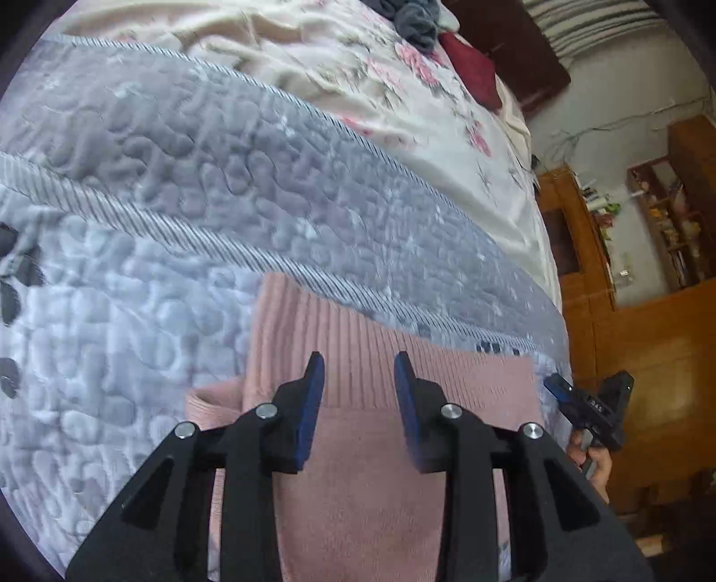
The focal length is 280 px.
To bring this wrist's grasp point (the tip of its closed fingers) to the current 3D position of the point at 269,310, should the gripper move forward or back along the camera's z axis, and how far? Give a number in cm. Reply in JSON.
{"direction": "forward", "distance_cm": 3.5}

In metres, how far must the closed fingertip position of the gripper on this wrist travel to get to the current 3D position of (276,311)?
0.069

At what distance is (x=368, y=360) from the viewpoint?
203 millimetres

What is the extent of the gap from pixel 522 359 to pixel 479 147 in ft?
1.544

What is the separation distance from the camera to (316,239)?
0.679ft

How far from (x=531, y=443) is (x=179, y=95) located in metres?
0.259

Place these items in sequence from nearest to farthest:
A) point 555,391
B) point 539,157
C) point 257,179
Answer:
point 257,179 < point 555,391 < point 539,157

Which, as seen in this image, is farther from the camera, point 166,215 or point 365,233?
point 365,233

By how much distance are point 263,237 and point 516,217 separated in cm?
56.6

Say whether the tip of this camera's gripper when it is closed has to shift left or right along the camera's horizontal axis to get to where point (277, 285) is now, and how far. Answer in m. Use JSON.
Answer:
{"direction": "left", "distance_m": 0.053}

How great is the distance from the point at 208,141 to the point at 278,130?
5.9 centimetres

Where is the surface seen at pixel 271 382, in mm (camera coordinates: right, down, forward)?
(-50, 50, 146)

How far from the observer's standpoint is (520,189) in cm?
64.3

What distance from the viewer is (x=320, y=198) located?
215 millimetres

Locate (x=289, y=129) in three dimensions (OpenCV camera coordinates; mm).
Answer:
(-56, -132, 187)

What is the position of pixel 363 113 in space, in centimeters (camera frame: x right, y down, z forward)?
(0.4, -19.0, 24.5)

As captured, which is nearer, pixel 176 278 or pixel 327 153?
pixel 176 278

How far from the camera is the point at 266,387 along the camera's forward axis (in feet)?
0.468

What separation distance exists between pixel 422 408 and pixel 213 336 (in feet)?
0.384

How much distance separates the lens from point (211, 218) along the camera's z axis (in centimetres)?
14.7

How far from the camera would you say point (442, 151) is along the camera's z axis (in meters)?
0.393

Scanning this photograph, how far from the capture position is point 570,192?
1503mm

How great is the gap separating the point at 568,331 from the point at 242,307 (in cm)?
184.9

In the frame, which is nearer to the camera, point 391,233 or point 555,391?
point 391,233

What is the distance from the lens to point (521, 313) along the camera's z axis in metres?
0.404

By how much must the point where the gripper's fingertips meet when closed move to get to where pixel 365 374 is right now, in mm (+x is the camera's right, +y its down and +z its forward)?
(4, 24, 65)

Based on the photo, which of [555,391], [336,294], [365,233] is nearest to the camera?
[336,294]
